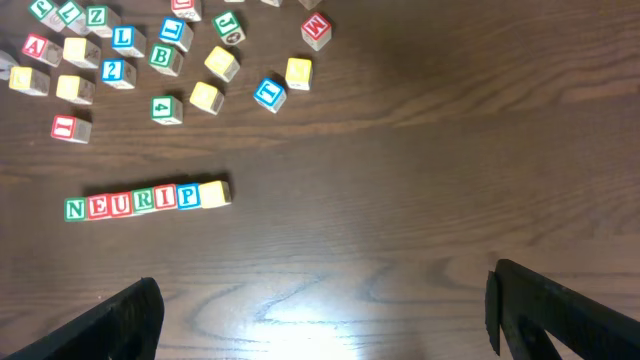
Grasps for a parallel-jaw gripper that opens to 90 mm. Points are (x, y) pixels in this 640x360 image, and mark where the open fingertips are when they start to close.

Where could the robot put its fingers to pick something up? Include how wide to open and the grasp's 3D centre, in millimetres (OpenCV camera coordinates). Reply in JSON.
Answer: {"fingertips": [[70, 147], [85, 115]], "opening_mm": 49, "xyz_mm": [-338, -67, 454]}

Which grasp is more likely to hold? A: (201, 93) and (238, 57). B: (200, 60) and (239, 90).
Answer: B

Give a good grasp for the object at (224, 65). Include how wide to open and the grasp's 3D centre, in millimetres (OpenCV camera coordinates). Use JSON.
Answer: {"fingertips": [[203, 54], [247, 82]], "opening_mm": 78, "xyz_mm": [-128, -153, 450]}

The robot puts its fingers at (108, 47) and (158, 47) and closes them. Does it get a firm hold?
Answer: Yes

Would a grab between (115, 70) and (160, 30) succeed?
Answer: No

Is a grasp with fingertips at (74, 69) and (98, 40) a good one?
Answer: Yes

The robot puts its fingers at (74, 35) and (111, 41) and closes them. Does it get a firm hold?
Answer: No

